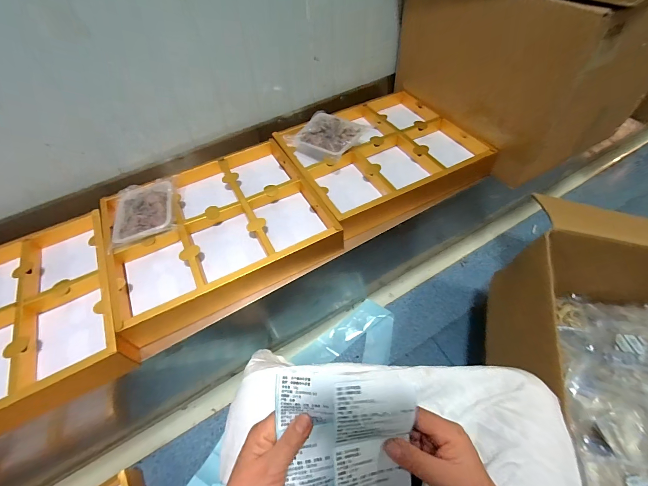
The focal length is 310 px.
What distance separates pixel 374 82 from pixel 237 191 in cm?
58.8

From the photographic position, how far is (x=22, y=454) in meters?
0.775

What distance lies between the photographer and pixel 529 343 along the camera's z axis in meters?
0.607

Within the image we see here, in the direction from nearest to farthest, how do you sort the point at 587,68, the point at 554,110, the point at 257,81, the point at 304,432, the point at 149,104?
1. the point at 304,432
2. the point at 587,68
3. the point at 554,110
4. the point at 149,104
5. the point at 257,81

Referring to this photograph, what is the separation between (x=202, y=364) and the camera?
2.919 feet

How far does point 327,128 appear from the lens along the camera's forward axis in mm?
818

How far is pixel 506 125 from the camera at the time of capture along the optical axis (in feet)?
2.426

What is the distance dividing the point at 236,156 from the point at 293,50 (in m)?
0.312

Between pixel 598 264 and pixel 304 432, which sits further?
pixel 598 264

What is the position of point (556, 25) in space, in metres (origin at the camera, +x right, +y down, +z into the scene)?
(0.425, -0.397, 0.573)

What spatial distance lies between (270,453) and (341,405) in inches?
3.09

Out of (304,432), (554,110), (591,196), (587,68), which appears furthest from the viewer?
(591,196)

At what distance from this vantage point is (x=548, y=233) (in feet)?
2.248

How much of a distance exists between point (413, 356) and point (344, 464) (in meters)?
0.687

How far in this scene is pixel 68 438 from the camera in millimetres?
803

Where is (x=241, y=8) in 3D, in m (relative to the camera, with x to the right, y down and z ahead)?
(-0.191, -0.540, 0.723)

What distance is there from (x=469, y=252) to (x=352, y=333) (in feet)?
1.695

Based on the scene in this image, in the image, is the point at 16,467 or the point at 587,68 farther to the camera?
the point at 16,467

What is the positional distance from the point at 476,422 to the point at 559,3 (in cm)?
73.0

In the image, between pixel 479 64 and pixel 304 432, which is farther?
pixel 479 64

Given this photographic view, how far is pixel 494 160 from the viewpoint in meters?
0.790

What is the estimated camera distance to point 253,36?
0.771 metres

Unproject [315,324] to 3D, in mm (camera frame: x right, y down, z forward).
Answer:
(-27, 249, 955)
